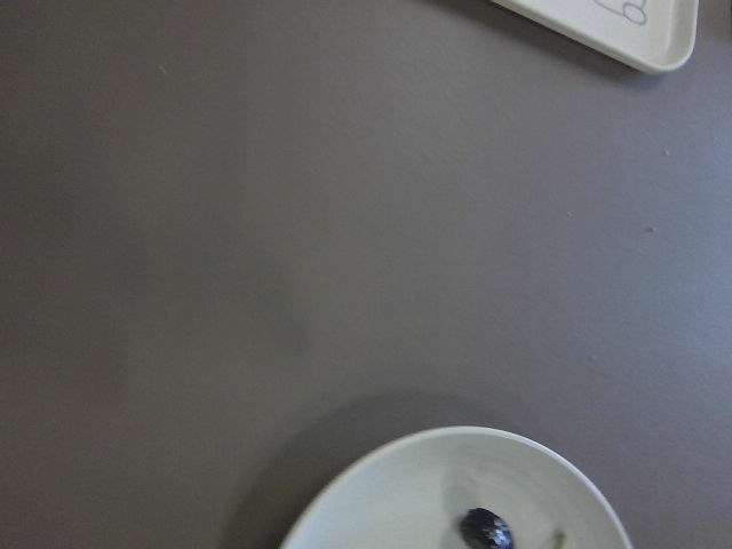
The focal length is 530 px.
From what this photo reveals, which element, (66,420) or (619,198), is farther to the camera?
(619,198)

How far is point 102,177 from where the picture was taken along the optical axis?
236mm

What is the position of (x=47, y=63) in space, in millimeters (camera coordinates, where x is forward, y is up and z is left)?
(234, 95, 141)

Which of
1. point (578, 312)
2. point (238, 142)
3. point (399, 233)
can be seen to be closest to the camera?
point (238, 142)

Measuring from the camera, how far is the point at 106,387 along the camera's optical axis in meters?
0.23

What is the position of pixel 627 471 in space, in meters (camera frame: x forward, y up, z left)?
(0.303, -0.111, -0.149)

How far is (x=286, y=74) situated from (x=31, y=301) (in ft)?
0.52

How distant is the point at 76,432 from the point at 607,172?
0.31 m

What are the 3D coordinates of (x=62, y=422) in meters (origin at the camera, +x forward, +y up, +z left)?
(0.221, -0.060, 0.127)

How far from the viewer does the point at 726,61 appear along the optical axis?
36.8cm

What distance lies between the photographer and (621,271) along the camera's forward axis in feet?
1.04

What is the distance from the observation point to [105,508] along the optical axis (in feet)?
0.73

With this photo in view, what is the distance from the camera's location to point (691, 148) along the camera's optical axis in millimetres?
348

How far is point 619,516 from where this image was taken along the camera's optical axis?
0.976ft

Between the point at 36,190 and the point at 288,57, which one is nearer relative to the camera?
the point at 36,190

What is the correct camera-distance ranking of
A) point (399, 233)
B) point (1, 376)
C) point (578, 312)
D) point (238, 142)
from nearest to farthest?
point (1, 376)
point (238, 142)
point (399, 233)
point (578, 312)

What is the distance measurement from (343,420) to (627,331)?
0.586 feet

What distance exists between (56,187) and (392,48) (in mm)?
180

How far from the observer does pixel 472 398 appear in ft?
0.92

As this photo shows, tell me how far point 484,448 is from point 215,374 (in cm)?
13.1

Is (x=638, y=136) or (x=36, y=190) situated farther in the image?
(x=638, y=136)

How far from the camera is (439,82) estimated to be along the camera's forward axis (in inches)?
11.58

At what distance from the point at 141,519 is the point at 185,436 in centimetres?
3.8
